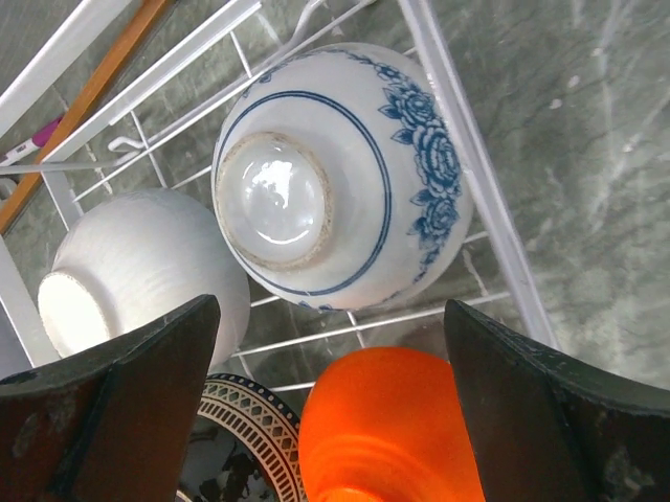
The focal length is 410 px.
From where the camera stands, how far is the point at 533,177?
19.5 cm

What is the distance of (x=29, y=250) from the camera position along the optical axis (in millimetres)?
410

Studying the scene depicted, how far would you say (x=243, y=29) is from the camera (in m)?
0.242

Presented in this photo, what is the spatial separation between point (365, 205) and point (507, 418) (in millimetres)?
74

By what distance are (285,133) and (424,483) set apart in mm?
139

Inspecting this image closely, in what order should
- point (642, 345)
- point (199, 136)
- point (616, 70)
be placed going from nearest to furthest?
point (616, 70) < point (642, 345) < point (199, 136)

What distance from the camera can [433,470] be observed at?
15.7 centimetres

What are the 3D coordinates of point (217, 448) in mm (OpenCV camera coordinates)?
(-62, 104, 218)

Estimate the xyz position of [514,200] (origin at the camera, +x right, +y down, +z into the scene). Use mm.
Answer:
(89, -26, 201)

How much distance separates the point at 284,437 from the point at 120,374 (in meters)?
0.165

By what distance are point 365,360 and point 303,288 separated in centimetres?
5.0

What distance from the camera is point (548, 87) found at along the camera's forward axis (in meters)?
0.183

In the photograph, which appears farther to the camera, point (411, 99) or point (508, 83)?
point (508, 83)

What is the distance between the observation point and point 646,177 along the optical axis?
0.175 m

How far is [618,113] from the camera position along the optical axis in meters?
0.174

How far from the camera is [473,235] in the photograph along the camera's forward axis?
0.211 meters

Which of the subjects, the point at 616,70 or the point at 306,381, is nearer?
the point at 616,70
